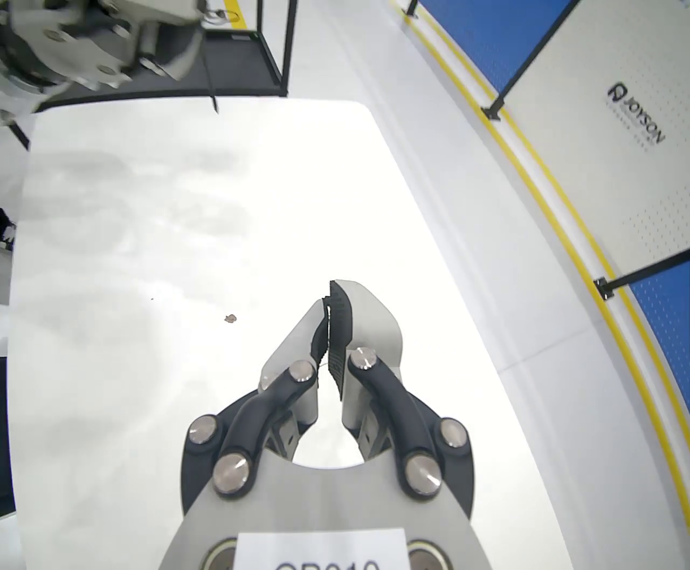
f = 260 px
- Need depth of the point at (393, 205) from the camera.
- Roughly 17.7 inches
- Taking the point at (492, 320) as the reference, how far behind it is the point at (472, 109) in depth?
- Roughly 22.8 inches
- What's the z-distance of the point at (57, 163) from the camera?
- Roughly 13.1 inches
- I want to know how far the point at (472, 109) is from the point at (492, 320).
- Roughly 59.6 inches
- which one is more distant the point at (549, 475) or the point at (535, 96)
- The point at (535, 96)
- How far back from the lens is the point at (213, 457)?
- Roughly 2.5 inches
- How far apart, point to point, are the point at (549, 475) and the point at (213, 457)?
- Roughly 58.2 inches
